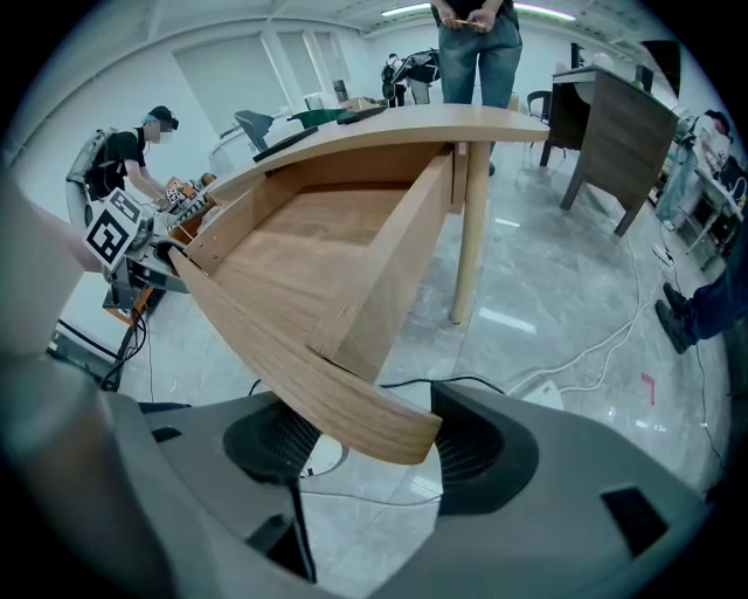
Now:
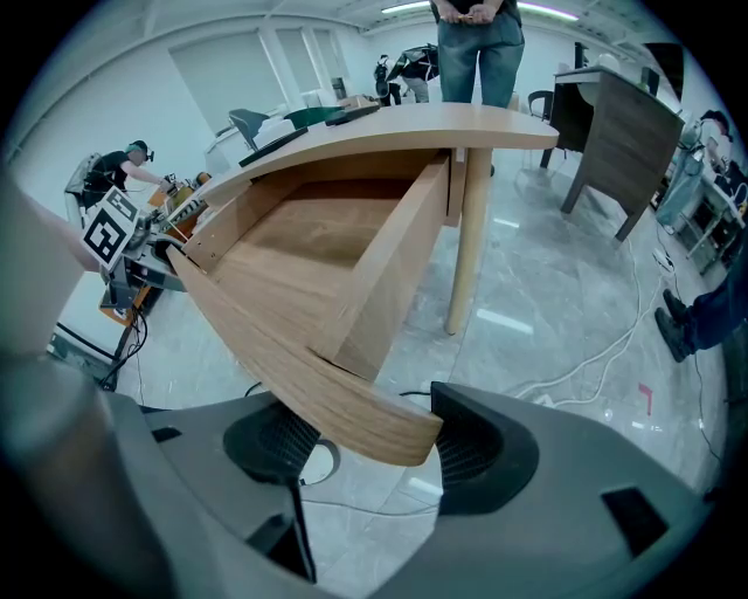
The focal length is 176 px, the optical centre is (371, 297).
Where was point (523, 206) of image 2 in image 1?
[523, 204]
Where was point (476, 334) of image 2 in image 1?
[480, 323]
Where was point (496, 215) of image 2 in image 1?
[496, 214]
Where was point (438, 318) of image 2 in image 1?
[443, 309]
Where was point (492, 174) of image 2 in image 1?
[492, 174]
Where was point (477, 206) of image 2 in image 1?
[478, 196]
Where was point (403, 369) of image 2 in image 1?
[410, 357]
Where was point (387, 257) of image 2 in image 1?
moved
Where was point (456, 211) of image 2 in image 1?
[460, 199]
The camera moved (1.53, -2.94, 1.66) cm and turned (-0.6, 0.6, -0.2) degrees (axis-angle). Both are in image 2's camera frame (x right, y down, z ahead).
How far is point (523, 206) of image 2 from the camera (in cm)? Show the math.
In image 1: (523, 204)
Lens distortion: too large to triangulate
Estimated depth ≈ 65.6 cm
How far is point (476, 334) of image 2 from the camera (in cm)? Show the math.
In image 1: (480, 323)
Lens distortion: too large to triangulate
Estimated depth ≈ 43.8 cm
